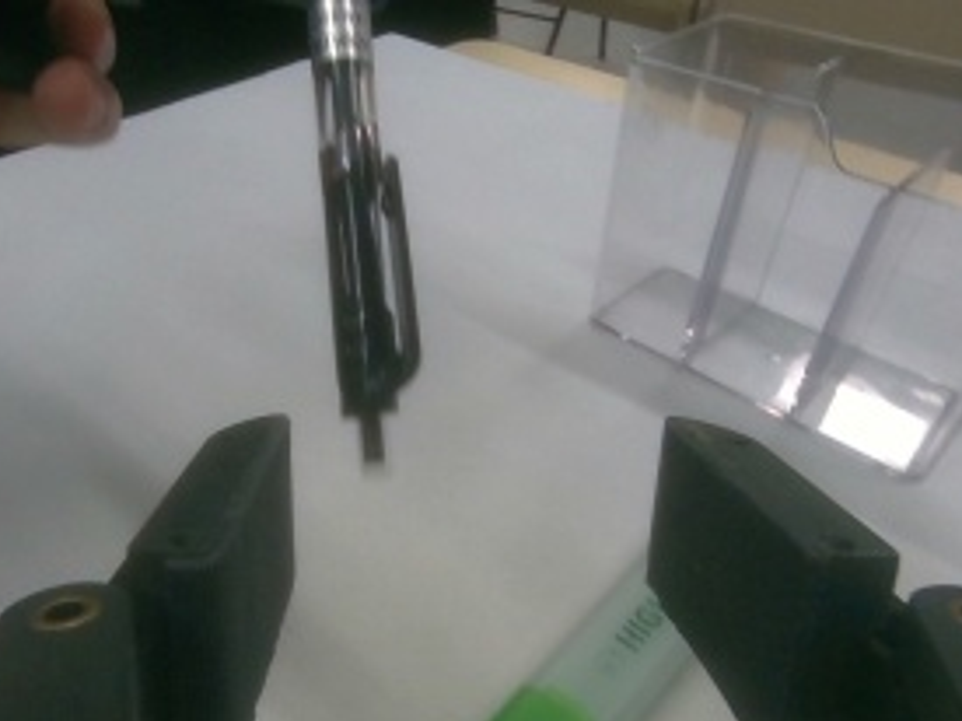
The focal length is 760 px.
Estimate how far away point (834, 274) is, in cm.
22.1
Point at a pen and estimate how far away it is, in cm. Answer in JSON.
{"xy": [365, 180], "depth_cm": 14.4}
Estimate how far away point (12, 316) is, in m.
0.31
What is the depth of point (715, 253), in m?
0.24
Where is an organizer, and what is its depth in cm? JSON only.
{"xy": [865, 190], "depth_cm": 20.3}
